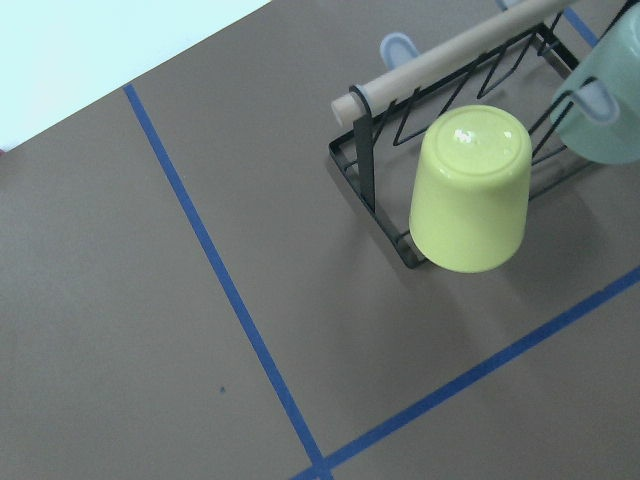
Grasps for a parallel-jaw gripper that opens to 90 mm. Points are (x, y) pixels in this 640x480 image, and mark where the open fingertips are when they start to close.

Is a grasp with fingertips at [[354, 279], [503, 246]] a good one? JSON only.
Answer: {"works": false, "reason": "misses"}

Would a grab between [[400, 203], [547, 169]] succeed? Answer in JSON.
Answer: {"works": true}

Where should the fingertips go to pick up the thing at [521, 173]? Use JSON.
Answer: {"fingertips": [[405, 199], [540, 164]]}

